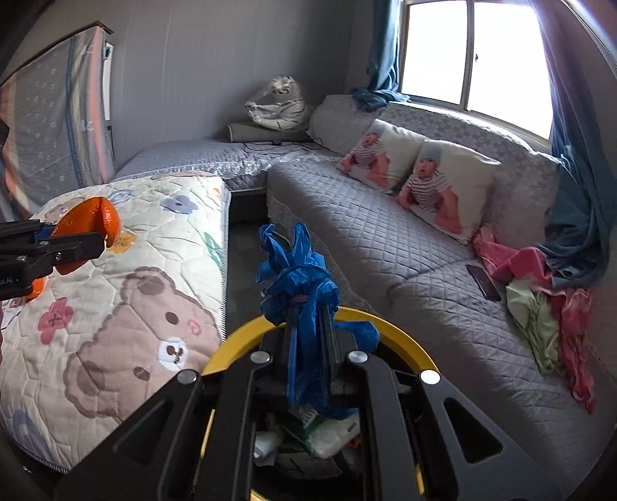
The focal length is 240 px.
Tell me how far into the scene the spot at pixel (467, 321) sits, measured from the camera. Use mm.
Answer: 411 mm.
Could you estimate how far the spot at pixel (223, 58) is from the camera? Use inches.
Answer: 57.0 in.
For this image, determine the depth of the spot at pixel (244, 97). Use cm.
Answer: 175.1 cm.
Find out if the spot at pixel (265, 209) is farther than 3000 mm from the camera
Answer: Nope.
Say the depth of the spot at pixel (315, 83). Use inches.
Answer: 75.2 in.
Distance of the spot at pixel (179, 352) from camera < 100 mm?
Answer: Nope.
